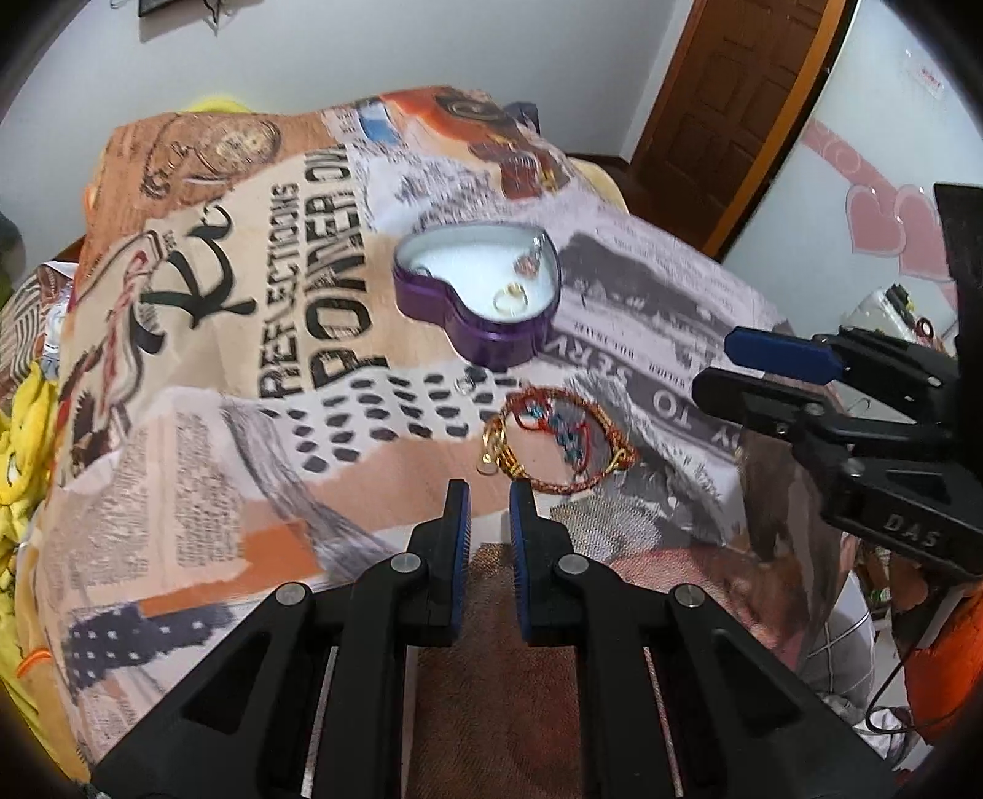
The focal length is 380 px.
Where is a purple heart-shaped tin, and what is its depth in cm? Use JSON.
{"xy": [492, 320], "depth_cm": 17.7}
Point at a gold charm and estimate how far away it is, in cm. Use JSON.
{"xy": [488, 466], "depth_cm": 16.4}
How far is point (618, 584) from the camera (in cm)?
7.0
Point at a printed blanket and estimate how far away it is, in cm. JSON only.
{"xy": [246, 345], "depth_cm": 17.2}
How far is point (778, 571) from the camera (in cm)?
13.5
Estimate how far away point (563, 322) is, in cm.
22.4
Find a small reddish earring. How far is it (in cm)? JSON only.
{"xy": [527, 263], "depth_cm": 21.6}
